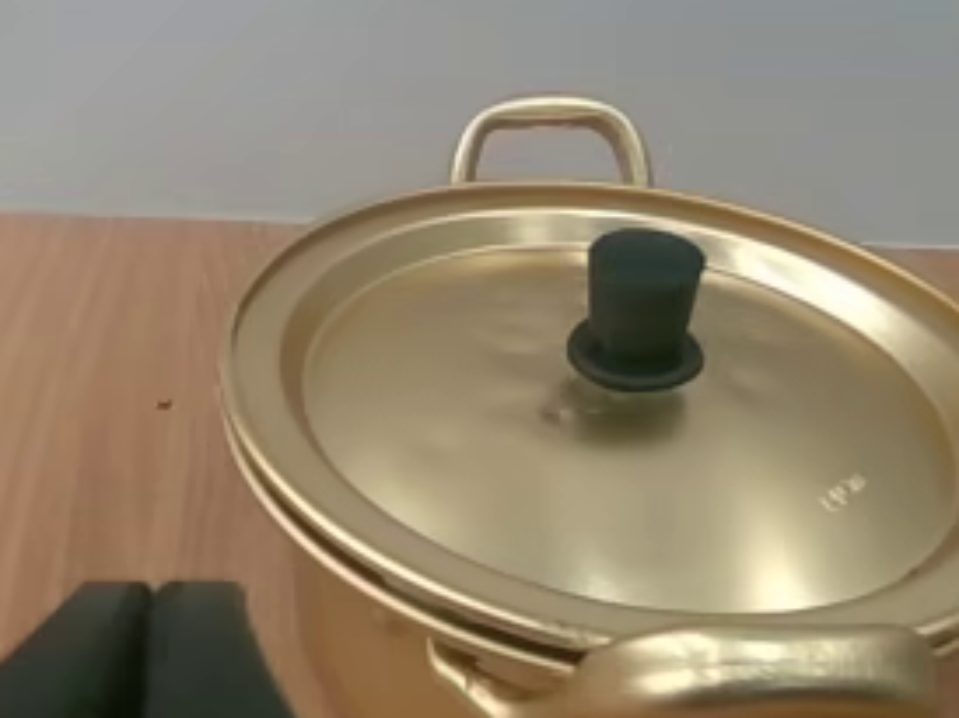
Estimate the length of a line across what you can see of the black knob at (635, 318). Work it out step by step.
Physical span ≈ 3.3 cm
Edges: (633, 391), (639, 230)
Apparent span = √((639 - 633)² + (391 - 230)²) = 161 px
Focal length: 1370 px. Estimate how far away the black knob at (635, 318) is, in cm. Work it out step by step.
Depth = focal length · physical span / apparent span = 1370 · 3.3 / 161 = 28.1 cm
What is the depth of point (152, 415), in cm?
39.3
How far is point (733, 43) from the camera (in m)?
0.456
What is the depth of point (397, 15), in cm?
45.5
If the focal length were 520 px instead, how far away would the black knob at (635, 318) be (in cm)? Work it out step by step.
Depth = focal length · physical span / apparent span = 520 · 3.3 / 161 = 10.7 cm
